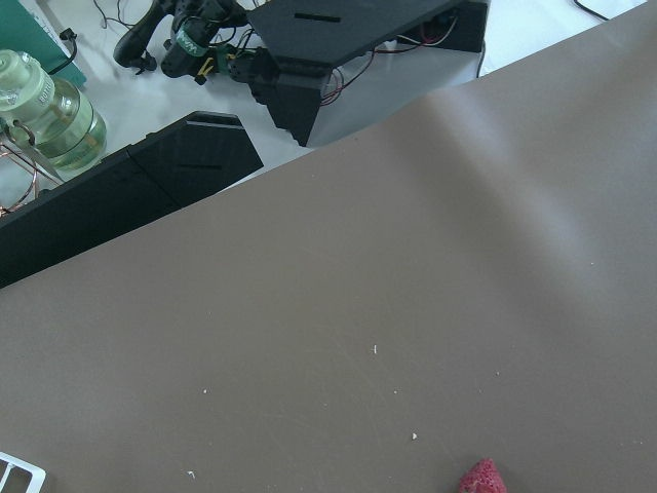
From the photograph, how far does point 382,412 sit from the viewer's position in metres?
0.372

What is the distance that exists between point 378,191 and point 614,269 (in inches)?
8.11

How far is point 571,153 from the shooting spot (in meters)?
0.428

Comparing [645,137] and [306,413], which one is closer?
[306,413]

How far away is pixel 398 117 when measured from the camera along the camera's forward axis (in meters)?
0.463

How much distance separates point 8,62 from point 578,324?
24.71 inches

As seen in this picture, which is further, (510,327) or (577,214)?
(577,214)

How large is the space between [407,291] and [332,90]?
1.080 feet

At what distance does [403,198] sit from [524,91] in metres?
0.160

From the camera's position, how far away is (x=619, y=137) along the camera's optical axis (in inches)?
16.80

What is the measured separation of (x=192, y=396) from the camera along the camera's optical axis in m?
0.399

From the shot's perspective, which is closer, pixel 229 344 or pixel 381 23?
pixel 229 344

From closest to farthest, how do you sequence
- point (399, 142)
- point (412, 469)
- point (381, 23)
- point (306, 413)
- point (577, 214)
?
point (412, 469) < point (306, 413) < point (577, 214) < point (399, 142) < point (381, 23)

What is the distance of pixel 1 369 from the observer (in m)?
0.434

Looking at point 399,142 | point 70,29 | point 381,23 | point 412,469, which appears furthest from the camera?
point 70,29

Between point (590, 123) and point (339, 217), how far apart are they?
245mm

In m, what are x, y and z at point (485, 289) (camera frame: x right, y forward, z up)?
(0.129, 0.395, -0.033)

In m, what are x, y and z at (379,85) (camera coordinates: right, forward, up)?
(0.065, 0.613, 0.210)

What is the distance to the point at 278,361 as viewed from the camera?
0.399 m

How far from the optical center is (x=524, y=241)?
0.405 m

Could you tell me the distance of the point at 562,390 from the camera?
35.9 centimetres

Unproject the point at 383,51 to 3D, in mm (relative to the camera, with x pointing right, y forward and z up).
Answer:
(72, 631, 261)

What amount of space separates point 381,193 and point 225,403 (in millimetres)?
228
